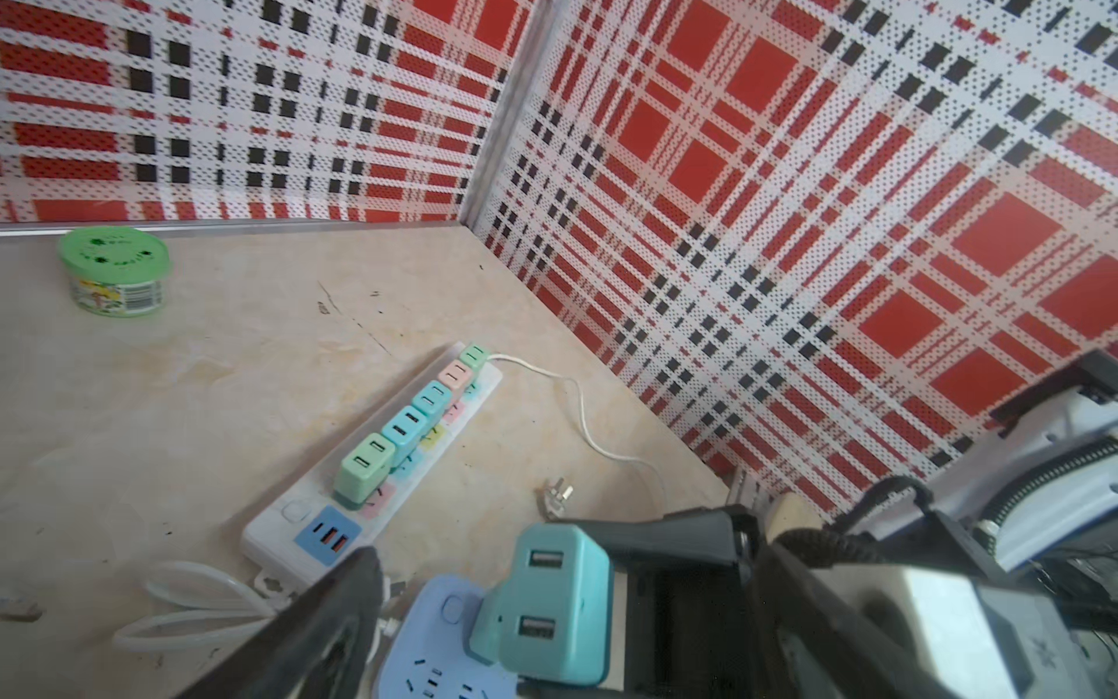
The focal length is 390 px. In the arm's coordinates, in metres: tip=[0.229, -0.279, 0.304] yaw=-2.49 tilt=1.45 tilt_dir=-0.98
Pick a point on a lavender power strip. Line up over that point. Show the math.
Lavender power strip: pixel (436, 654)
Where the gripper would land: (491, 654)
Offset right in the image ≈ 0.025 m (measured parallel to the ground, though from here the point appears left of the landing spot)
Offset up in the image ≈ 0.071 m
Image right, in the arm's axes = (cos(yaw), sin(yaw)) = (cos(-2.49), sin(-2.49)) = (-0.795, -0.606)
Image up, in the arm's axes = (-sin(yaw), cos(yaw)) = (0.606, -0.795)
Move = offset right * image right + offset up * image up = 0.025 * (-0.795, -0.606) + 0.071 * (0.606, -0.795) = (0.023, -0.072) m
Goal = tip + move = (0.229, -0.279) + (0.023, -0.072) = (0.252, -0.351) m
Distance to move = sqrt(0.023^2 + (-0.072)^2) = 0.076 m
Lined up already (within 0.02 m)? 0.076 >= 0.02, so no
